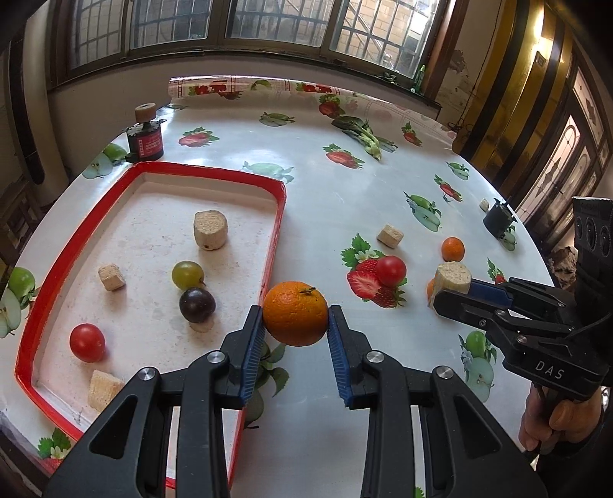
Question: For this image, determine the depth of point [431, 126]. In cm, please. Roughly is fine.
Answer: 58cm.

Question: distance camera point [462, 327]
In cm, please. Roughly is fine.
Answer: 21cm.

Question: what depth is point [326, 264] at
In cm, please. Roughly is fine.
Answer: 24cm.

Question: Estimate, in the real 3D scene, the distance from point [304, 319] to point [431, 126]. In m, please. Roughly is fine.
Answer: 0.77m.

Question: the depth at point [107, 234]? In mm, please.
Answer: 202mm.

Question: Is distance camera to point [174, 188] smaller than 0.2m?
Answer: No.

